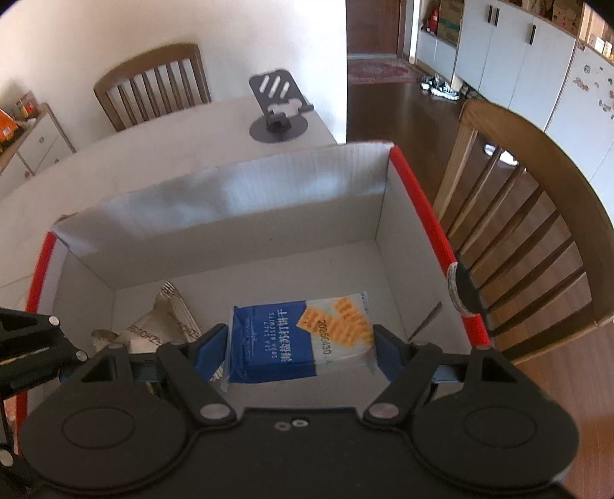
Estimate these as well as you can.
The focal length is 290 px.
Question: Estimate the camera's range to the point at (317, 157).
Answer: 17.2 cm

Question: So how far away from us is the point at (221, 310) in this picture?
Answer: 23.3 cm

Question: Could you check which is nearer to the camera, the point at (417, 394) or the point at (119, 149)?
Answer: the point at (417, 394)

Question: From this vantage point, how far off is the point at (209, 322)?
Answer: 22.9 cm

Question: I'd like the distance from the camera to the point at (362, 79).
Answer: 192.8 cm

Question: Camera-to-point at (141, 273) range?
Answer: 23.6 cm

